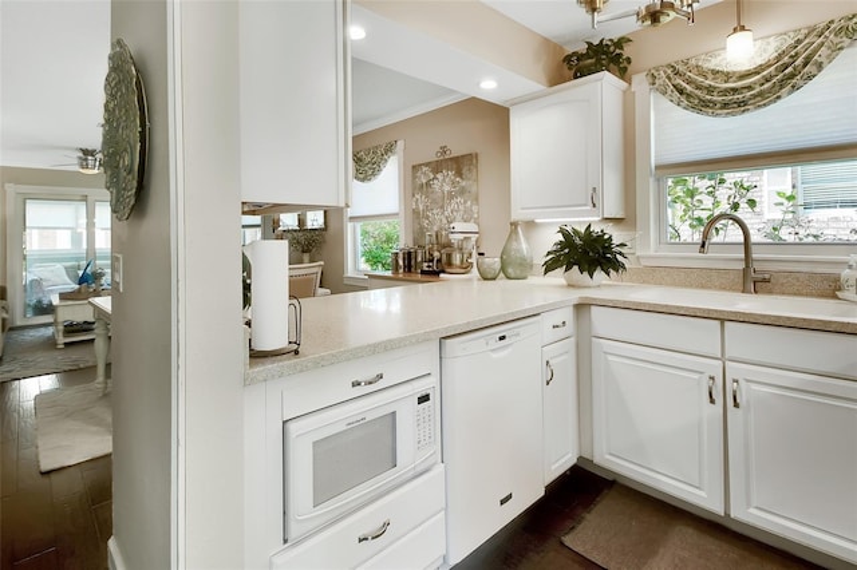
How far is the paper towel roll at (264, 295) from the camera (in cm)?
104.5
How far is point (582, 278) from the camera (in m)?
2.463
